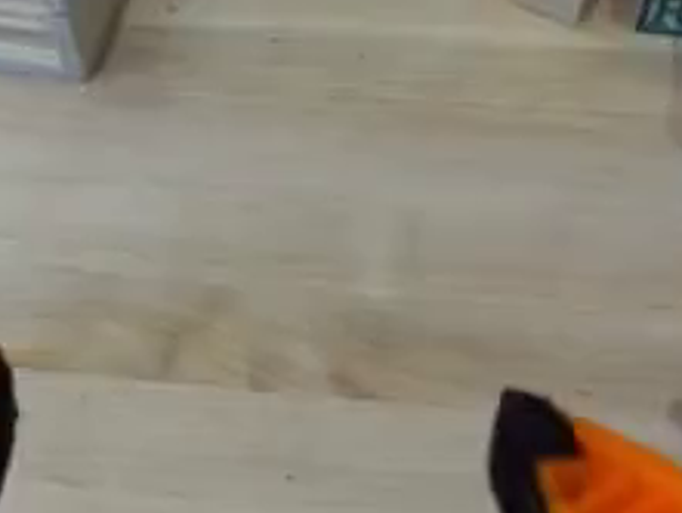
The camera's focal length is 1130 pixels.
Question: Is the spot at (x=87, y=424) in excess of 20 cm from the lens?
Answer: Yes.

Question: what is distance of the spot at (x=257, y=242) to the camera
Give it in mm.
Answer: Around 473 mm.

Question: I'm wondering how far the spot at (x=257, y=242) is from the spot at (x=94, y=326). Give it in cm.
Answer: Around 7.6 cm.

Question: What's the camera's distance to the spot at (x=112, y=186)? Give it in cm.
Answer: Around 48.7 cm.

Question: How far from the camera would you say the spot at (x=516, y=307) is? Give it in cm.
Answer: Around 45.9 cm.

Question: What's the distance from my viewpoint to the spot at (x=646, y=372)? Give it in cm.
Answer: Around 44.5 cm.

